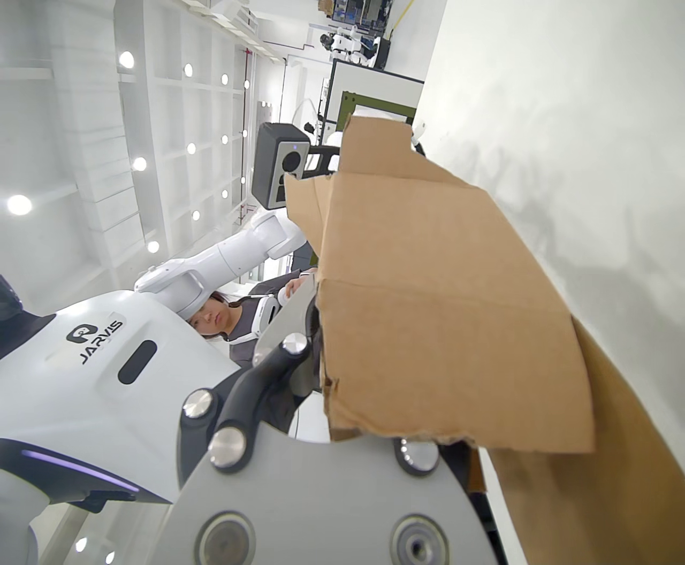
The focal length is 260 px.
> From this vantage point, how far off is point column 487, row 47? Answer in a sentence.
From the lens, point column 487, row 47 is about 30.3 centimetres away.
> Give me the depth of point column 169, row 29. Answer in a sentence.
Point column 169, row 29 has a depth from the camera of 401.0 centimetres.
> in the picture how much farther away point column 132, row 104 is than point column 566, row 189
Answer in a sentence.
Behind point column 566, row 189, at a greater camera distance, sits point column 132, row 104, by 381.7 centimetres.
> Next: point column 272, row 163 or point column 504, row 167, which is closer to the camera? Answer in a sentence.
Comparing how far point column 272, row 163 and point column 504, row 167 are from the camera, the nearer is point column 272, row 163.
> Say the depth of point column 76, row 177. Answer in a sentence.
From the lens, point column 76, row 177 is about 369.7 centimetres away.
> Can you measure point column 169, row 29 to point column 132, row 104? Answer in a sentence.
The distance separating point column 169, row 29 and point column 132, row 104 is roughly 147.2 centimetres.
